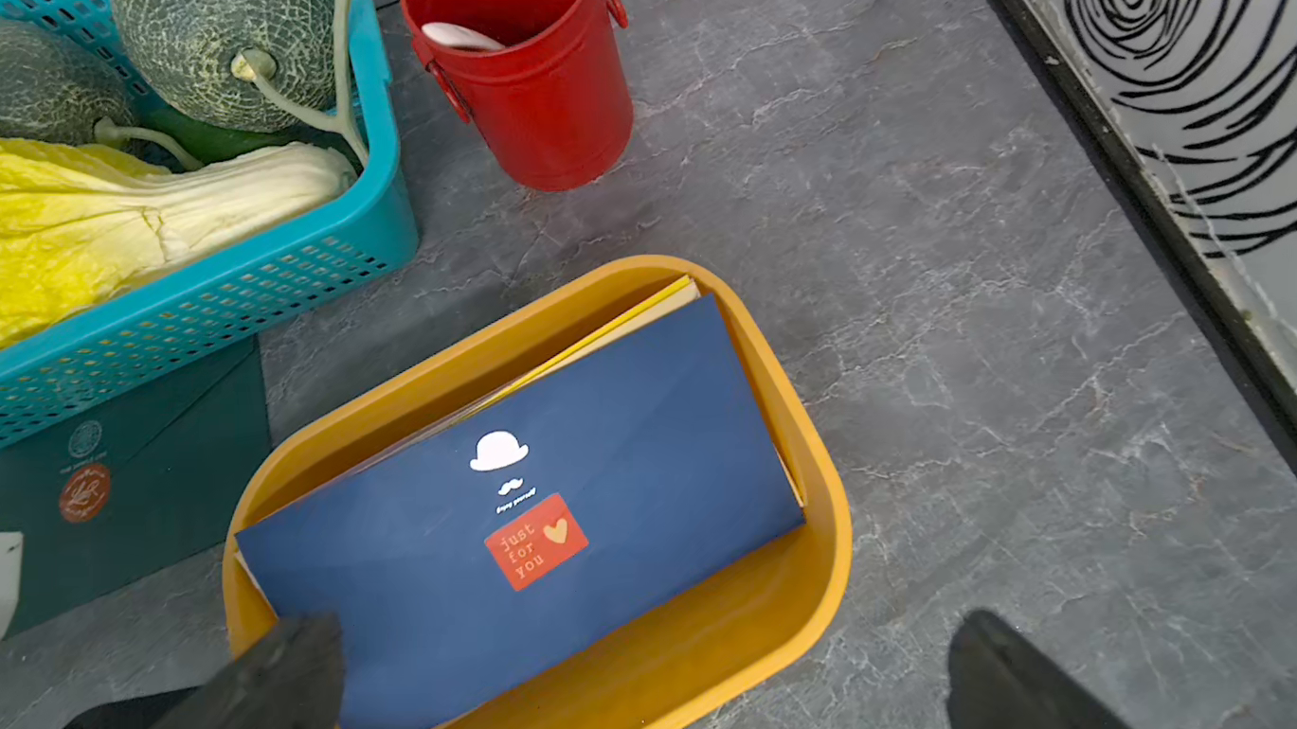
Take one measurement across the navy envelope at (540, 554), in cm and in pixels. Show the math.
Physical size ≈ 10.9 cm
Opposite edges: (472, 418), (587, 647)
Size in the image = sqrt((587 - 472)^2 + (647 - 418)^2) = 256 px
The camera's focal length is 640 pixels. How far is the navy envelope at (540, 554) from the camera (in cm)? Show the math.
Distance from the camera = focal length * physical size / size in the image = 640 * 10.9 / 256 = 27.2 cm
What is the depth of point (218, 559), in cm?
33.9
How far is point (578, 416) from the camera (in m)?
0.272
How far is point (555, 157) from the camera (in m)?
0.359
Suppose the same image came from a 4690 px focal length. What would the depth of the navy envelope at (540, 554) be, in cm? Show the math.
Distance from the camera = focal length * physical size / size in the image = 4690 * 10.9 / 256 = 199.7 cm
